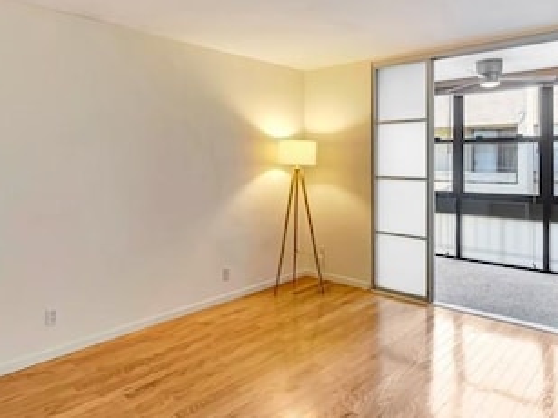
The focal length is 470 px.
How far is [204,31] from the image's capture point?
3.63 metres

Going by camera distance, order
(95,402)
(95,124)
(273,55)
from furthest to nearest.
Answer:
1. (273,55)
2. (95,124)
3. (95,402)

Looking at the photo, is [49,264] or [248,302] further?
[248,302]

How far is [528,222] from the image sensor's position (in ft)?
19.8

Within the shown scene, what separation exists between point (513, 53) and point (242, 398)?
4.21m

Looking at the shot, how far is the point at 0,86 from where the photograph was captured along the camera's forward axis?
2.86 m

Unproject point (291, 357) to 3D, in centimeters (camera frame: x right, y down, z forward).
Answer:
(7, 99, 341)

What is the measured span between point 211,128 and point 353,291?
2.19 meters

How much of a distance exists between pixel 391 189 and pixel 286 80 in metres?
1.60

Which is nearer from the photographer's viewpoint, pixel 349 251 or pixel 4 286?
pixel 4 286

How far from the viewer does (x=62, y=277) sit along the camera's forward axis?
3.32m

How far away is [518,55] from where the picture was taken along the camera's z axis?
4870mm

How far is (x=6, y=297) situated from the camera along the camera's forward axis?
9.96ft

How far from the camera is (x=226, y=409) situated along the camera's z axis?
8.98 ft

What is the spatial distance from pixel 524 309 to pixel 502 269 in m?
1.53

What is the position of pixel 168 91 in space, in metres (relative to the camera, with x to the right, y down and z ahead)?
(-0.95, -1.01, 3.85)

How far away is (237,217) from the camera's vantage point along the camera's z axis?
4.60 metres

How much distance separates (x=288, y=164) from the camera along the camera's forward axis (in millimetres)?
4896

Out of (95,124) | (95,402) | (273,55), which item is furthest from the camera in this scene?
(273,55)

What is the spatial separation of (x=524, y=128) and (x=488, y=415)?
14.2 feet

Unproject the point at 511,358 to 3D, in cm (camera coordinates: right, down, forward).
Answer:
(156, 98, 343)

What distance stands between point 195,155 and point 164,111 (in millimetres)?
493

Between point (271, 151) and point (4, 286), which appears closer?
point (4, 286)
